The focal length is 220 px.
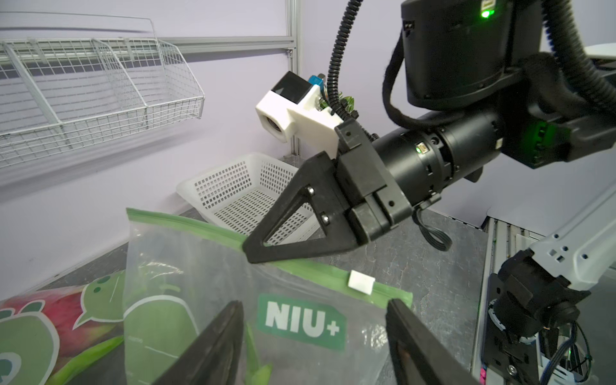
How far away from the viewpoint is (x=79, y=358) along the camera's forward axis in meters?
0.28

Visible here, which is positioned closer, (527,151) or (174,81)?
(527,151)

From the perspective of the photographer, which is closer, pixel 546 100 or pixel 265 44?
pixel 546 100

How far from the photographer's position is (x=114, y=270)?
470mm

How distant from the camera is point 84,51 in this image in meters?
0.39

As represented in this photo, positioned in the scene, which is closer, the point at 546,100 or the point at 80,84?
the point at 546,100

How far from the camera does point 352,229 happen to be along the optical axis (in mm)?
133

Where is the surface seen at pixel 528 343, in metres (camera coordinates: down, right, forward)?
(0.241, 0.363, 0.361)

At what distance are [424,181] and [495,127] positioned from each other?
57 mm

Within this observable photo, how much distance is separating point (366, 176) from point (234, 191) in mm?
603

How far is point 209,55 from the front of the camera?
58.4cm

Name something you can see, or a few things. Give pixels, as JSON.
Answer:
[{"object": "white slider", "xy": [361, 283]}]

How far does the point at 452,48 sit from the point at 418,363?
0.13m

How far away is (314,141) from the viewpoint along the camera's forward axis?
0.18 m

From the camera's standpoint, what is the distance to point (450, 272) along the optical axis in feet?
1.57

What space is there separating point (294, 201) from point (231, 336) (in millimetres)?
85

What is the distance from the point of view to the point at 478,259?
0.51m

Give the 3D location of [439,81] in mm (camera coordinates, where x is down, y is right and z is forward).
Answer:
(-55, 70, 118)
